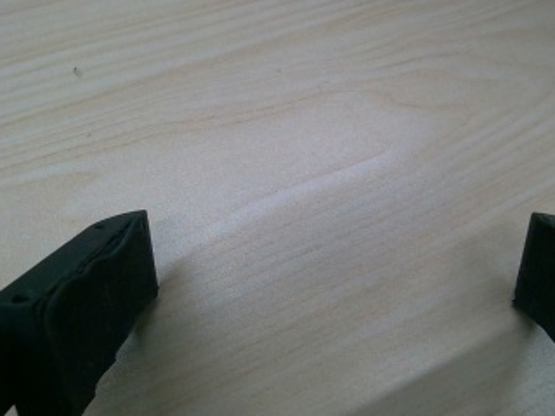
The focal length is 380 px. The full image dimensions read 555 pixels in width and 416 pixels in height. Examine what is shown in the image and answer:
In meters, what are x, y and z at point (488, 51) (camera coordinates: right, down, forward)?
(0.076, -0.057, 0.131)

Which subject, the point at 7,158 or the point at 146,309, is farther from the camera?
the point at 7,158

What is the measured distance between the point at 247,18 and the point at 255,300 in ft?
0.35

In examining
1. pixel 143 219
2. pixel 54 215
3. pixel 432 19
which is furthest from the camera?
pixel 432 19

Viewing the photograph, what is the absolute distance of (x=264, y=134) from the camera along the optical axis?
12.2 cm

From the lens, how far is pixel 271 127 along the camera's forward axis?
12.3 cm

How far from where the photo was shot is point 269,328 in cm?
9.7

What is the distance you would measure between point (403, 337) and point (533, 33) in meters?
0.12

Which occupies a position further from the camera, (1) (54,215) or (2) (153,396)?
(1) (54,215)

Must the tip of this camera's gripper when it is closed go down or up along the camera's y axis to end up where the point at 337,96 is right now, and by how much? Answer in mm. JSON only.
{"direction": "up", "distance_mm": 46}

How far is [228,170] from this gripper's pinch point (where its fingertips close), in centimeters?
3.7

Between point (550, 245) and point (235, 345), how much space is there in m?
0.07

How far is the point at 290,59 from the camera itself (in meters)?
0.14

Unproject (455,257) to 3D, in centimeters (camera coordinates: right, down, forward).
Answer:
(4.9, 1.4, 10.1)

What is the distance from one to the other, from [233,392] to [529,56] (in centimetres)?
14.7

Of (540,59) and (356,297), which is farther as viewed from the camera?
(540,59)

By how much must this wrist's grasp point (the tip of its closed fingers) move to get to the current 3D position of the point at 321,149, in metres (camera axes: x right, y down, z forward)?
(-0.003, -0.026, 0.006)

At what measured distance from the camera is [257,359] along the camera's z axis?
0.308ft

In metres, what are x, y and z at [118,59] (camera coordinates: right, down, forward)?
(-0.058, -0.054, 0.141)

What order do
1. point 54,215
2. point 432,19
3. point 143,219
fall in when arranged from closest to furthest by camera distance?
point 143,219 < point 54,215 < point 432,19

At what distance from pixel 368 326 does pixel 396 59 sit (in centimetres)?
9.3

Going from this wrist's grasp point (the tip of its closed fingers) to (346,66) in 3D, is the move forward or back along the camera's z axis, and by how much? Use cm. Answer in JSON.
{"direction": "forward", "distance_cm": 2.0}

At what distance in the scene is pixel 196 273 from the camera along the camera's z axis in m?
0.10

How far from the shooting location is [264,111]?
0.13 meters

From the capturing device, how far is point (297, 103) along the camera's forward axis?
0.13 metres

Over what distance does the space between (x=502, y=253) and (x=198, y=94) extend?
4.24 inches

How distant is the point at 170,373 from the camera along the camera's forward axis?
0.09 metres
